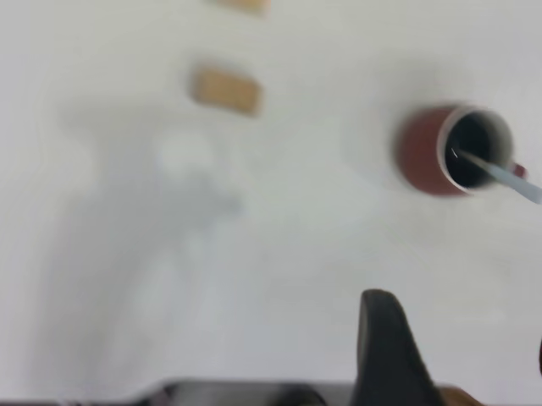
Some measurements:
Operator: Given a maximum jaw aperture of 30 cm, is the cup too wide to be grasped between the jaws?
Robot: No
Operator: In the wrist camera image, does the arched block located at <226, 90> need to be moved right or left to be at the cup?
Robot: right
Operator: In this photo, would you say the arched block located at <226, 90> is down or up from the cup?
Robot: up
